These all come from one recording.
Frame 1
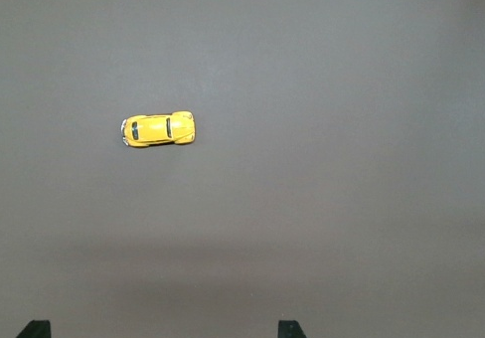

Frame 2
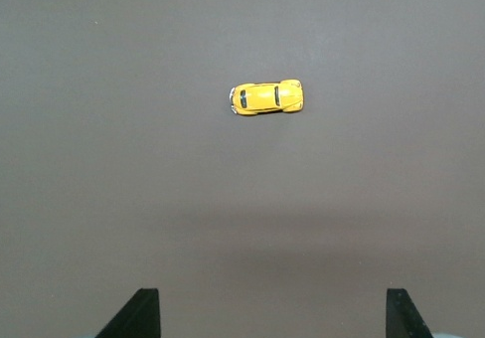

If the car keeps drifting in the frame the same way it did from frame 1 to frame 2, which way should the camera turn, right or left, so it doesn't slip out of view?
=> right
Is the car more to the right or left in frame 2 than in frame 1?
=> right
